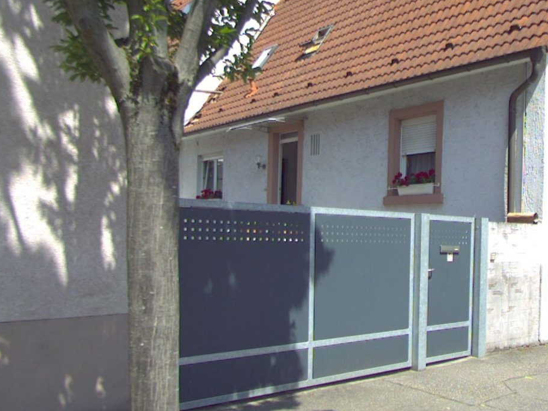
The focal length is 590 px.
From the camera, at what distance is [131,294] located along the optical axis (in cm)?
451

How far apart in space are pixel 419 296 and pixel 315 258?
61.2 inches

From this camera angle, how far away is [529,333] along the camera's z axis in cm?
772

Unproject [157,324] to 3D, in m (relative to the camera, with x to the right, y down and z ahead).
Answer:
(-0.90, 0.90, 4.69)

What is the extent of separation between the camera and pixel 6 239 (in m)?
4.03

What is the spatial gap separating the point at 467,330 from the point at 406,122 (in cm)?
441

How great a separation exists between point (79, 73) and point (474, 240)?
18.9 feet

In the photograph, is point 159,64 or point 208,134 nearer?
point 159,64

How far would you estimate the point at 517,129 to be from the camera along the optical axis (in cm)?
834

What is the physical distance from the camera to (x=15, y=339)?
4028mm

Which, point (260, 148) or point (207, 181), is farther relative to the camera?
point (207, 181)

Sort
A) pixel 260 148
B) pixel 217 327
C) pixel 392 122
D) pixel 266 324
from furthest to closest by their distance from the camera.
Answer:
pixel 260 148 > pixel 392 122 > pixel 266 324 > pixel 217 327

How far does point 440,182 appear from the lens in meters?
9.50

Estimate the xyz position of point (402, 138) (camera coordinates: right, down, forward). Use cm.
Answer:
(228, -114, 1042)

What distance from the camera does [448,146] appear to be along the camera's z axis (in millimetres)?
9412

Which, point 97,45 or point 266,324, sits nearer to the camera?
point 97,45

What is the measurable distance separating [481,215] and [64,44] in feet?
19.2

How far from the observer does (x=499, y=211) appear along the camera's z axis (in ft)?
28.2

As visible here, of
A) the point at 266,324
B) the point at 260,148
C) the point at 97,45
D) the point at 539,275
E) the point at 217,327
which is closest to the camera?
the point at 97,45

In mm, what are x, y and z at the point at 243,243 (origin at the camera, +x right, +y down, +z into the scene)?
(-254, 320, 5201)

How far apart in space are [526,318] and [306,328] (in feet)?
12.3

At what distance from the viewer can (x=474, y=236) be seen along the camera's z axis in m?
7.24

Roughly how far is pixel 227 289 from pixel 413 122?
6.24 meters
